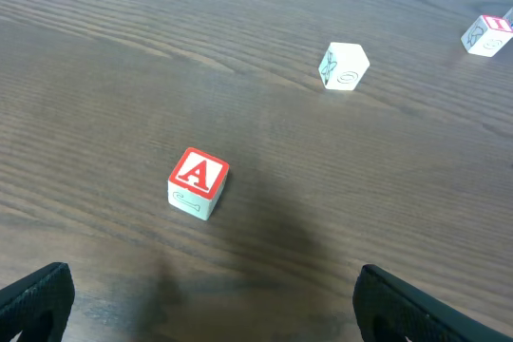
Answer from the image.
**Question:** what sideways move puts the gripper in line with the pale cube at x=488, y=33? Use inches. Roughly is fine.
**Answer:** 12 in right.

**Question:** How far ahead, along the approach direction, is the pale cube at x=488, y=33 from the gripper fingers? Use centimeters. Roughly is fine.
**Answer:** 30 cm.

